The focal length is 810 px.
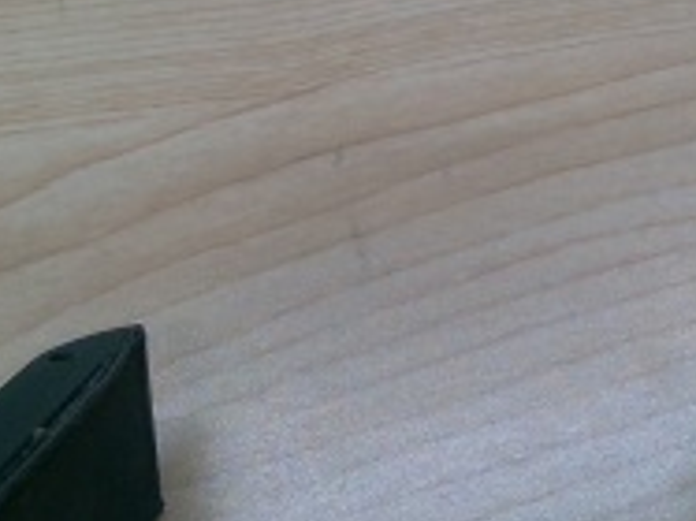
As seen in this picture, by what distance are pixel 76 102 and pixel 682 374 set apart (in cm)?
10.5

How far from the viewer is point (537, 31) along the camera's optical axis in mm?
143

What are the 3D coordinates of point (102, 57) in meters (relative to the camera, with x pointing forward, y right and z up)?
(0.144, -0.042, 0.034)

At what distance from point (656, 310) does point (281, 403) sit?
0.180ft

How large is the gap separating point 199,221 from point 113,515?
2.18 inches

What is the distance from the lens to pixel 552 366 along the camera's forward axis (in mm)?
109

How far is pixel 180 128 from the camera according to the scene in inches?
5.32

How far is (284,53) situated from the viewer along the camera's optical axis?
0.469ft

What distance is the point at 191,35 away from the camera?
0.480 ft

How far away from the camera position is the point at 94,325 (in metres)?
0.117

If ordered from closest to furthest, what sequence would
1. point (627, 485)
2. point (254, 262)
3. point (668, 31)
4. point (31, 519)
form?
point (31, 519) → point (627, 485) → point (254, 262) → point (668, 31)

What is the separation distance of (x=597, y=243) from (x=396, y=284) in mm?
31

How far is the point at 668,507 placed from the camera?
0.098 metres

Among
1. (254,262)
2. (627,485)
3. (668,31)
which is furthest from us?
(668,31)

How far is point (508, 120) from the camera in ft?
0.435

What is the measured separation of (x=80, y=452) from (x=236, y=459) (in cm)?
3.4

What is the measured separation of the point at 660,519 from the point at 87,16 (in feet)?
0.412

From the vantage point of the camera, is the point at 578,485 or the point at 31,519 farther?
the point at 578,485

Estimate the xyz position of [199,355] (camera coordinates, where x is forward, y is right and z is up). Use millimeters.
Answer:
(113, -20, -13)

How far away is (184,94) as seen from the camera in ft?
0.456

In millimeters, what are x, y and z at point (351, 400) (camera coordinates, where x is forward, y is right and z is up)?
(108, 1, -19)

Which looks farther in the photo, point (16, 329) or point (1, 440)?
point (16, 329)
